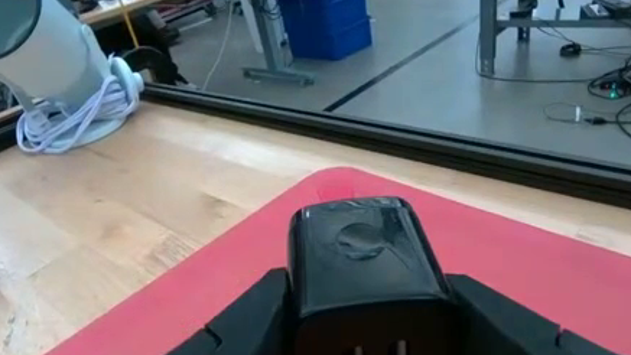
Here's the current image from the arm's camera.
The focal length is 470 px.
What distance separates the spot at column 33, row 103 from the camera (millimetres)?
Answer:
About 535 millimetres.
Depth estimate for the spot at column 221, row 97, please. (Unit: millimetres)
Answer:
About 550 millimetres.
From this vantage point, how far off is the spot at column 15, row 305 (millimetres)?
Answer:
About 313 millimetres.
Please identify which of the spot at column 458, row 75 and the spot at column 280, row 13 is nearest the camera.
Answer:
The spot at column 458, row 75.
